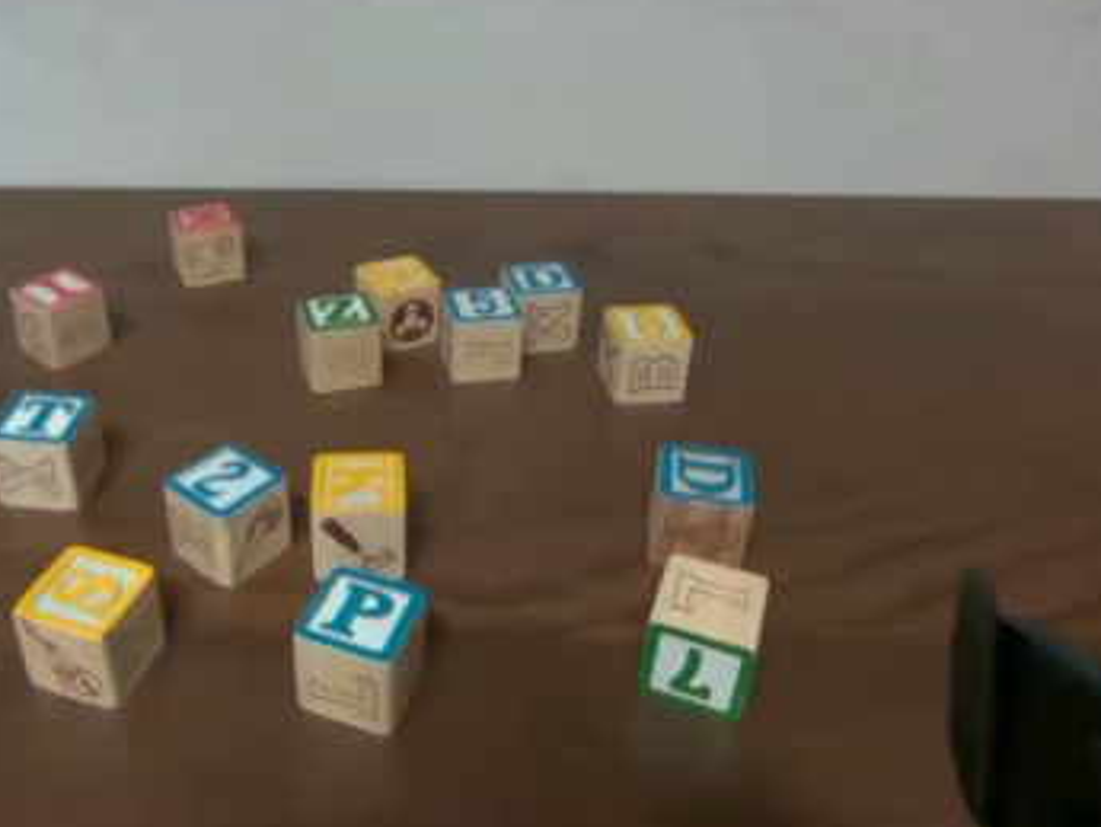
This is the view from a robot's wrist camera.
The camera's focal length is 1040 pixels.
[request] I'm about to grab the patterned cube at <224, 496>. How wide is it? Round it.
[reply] Maybe 0.04 m.
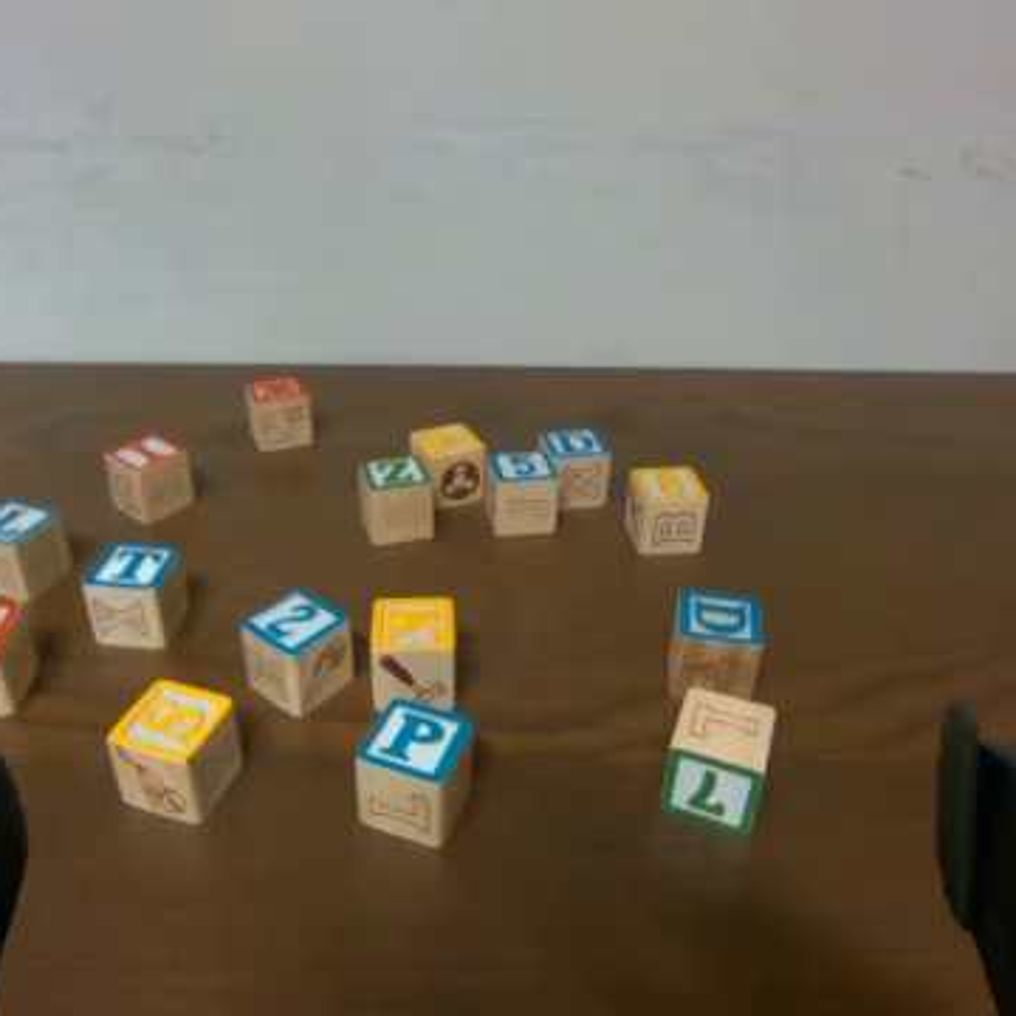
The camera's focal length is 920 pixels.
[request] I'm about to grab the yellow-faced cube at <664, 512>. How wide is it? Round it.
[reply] Maybe 0.04 m.
